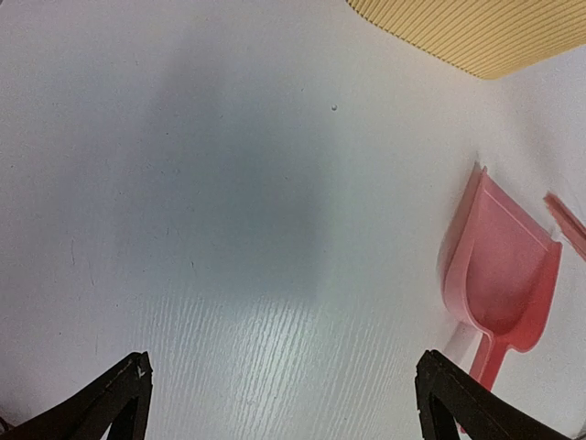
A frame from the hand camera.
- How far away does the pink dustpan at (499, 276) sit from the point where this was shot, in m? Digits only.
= 0.230
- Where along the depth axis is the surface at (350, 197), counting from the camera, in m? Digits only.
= 0.211
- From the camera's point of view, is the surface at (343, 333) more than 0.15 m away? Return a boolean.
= true
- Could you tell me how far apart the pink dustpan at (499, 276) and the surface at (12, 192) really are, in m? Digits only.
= 0.411
